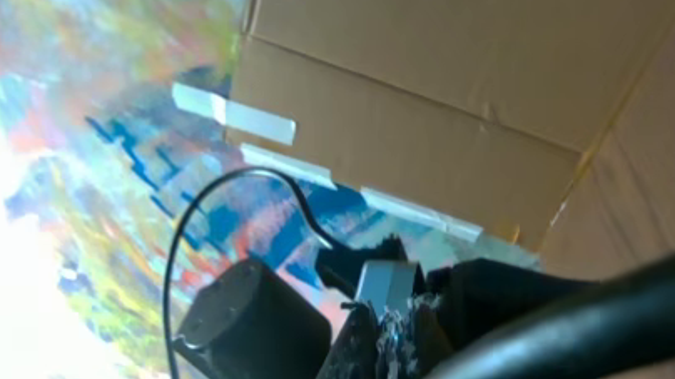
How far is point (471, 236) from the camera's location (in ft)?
3.226

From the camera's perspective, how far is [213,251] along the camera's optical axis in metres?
1.153

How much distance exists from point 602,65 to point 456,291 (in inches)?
25.53

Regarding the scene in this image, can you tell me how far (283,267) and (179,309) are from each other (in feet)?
0.964

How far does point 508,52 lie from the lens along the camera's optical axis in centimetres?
79.2

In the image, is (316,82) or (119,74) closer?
(316,82)

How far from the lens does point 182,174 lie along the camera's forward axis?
1069mm

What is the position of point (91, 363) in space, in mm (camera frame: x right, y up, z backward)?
(-611, -432, -1430)

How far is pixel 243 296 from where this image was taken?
0.294m

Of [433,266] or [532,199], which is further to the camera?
[433,266]

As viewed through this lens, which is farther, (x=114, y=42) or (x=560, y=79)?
(x=114, y=42)

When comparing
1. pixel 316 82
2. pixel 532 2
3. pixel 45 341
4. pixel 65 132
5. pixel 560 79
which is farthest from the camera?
pixel 45 341

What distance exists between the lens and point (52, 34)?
974 mm

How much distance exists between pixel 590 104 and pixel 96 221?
0.994 meters

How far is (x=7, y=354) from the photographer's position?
58.40 inches

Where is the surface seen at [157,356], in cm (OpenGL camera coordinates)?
(-42.6, -39.8, -136.1)

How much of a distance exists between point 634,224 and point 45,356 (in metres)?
1.416

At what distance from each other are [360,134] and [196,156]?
324 mm

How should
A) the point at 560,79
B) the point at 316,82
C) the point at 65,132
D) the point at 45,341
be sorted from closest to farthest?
the point at 560,79
the point at 316,82
the point at 65,132
the point at 45,341

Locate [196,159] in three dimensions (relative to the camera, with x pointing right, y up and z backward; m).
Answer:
(-0.263, 0.058, -1.045)

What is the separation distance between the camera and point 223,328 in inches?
11.11

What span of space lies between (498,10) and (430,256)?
1.561ft

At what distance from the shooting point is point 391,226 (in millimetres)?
1021
